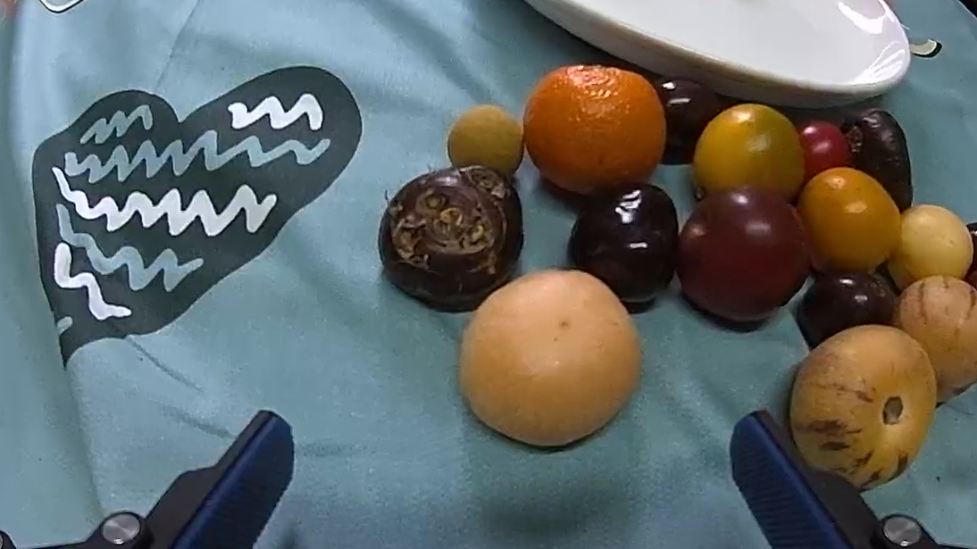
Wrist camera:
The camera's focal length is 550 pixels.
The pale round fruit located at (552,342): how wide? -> 0.04 metres
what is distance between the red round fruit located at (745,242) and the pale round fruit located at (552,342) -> 0.06 metres
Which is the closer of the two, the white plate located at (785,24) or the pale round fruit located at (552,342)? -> the pale round fruit
